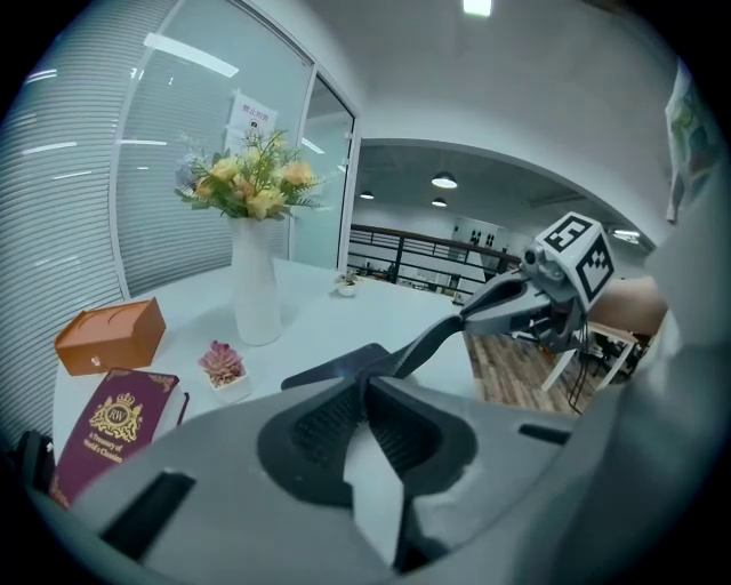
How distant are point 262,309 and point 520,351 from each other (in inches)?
97.16

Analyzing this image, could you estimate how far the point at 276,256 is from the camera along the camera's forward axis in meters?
1.253

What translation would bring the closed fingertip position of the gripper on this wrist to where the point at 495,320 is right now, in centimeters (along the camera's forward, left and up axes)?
(5.1, -13.7, 2.3)

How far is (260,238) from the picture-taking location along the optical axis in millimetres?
252

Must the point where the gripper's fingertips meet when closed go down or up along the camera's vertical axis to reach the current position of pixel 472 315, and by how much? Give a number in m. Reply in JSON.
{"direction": "up", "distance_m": 0.026}

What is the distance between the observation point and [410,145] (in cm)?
177.6

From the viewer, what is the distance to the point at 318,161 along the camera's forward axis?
58.03 inches

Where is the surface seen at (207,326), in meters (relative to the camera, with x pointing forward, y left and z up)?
(0.322, 0.369, -0.080)

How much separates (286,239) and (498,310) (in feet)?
4.734

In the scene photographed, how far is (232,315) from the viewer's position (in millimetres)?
379

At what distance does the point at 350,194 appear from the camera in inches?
81.68

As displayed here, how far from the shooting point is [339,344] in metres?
0.350

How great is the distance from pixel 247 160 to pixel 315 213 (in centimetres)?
184.1

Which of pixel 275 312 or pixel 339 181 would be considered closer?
pixel 275 312

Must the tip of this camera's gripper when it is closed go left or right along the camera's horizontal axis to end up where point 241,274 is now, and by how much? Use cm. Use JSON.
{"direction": "left", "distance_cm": 21.2}

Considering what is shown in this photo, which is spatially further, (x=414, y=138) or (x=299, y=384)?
(x=414, y=138)

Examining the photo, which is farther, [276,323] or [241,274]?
[276,323]

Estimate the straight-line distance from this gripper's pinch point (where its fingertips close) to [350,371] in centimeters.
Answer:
19.6

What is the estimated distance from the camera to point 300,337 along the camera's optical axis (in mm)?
353

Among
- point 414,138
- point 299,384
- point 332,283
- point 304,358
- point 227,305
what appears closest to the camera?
point 299,384

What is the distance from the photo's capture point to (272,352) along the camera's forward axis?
0.298 m

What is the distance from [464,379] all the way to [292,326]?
384 mm

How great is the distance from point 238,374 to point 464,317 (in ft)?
0.993

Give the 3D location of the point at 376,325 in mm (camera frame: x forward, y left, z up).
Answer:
(437, -34, -84)

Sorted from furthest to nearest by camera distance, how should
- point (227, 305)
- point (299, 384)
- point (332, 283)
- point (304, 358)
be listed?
point (332, 283)
point (227, 305)
point (304, 358)
point (299, 384)

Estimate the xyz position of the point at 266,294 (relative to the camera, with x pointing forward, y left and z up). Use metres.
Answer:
(0.288, 0.174, -0.003)

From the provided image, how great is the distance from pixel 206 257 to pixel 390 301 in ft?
3.174
